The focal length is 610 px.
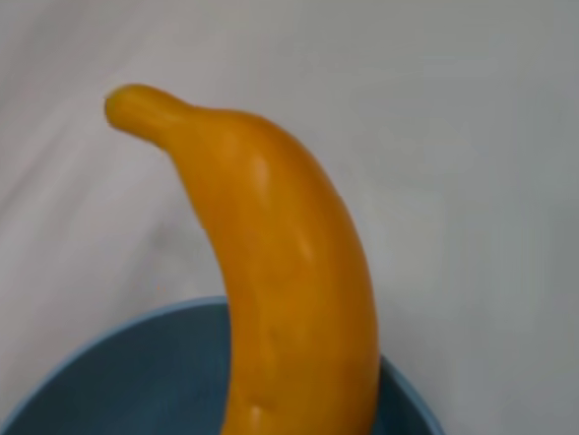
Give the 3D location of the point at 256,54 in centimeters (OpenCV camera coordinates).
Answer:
(-1.9, -9.5, 36.0)

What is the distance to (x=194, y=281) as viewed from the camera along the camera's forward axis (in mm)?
297

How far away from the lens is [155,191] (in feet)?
1.086

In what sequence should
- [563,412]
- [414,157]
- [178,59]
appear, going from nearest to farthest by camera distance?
1. [563,412]
2. [414,157]
3. [178,59]

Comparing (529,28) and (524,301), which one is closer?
(524,301)

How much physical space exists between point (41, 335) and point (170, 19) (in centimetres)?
21.5

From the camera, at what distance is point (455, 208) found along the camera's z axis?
27.2cm

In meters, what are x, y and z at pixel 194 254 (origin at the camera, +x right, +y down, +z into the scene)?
(-0.047, 0.018, 0.305)

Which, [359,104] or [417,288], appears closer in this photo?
[417,288]

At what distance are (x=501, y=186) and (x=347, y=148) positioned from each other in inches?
2.99

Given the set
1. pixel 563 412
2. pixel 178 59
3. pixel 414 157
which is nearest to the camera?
pixel 563 412

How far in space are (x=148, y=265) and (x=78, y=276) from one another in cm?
3.9

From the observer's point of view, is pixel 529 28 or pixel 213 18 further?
pixel 213 18

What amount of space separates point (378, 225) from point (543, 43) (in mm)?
125

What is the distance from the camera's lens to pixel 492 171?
0.906ft

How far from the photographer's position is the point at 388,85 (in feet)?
1.042

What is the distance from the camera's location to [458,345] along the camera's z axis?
0.243 metres

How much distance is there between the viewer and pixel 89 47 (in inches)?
16.32

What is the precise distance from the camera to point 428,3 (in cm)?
33.9

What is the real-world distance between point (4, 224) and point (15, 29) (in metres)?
0.172

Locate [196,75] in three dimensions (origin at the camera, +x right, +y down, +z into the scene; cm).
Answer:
(-5.5, -8.4, 36.8)

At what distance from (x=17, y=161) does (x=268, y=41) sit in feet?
0.544

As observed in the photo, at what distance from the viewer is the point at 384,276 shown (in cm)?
26.6
